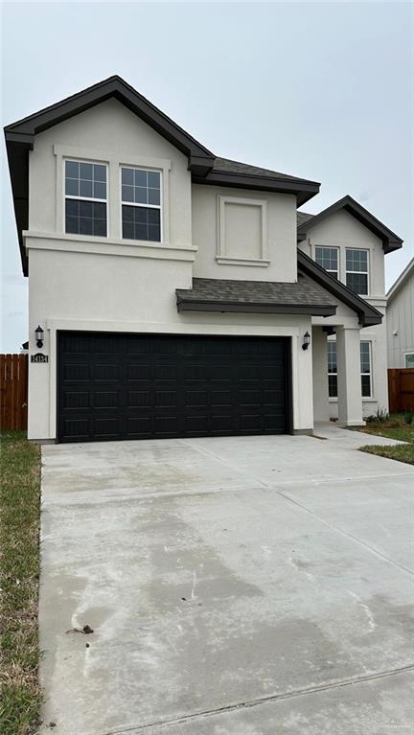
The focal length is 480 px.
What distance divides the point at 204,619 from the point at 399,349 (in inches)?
805

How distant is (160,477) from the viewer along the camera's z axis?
7.06 meters

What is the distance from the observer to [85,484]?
665 cm

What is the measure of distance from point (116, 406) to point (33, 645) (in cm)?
814

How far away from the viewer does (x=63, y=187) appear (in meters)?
10.5

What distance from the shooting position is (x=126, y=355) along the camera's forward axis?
35.9 feet

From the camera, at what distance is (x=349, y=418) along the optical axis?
13.8 metres

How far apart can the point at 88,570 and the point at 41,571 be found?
1.19 feet

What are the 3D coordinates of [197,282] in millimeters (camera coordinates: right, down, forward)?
(-226, -2113, 11812)

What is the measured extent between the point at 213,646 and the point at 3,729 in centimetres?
116

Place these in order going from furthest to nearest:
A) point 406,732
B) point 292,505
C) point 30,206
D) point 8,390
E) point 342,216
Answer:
1. point 342,216
2. point 8,390
3. point 30,206
4. point 292,505
5. point 406,732

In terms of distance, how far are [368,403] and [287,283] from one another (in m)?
5.76

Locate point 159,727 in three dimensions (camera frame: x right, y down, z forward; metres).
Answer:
(-0.21, 1.62, 2.14)

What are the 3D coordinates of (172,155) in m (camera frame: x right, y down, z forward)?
(-0.83, -5.03, 11.33)

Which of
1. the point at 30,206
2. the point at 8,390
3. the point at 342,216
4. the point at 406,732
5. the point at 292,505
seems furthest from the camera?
the point at 342,216

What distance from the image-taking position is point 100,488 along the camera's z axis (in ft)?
21.1

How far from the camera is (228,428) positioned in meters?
11.6

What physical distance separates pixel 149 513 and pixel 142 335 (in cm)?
628

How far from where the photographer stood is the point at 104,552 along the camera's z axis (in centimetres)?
421

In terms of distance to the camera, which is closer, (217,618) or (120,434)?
(217,618)

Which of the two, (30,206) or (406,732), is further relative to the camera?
(30,206)

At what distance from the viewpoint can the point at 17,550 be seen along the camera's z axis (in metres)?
4.10

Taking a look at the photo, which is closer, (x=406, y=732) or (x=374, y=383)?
(x=406, y=732)
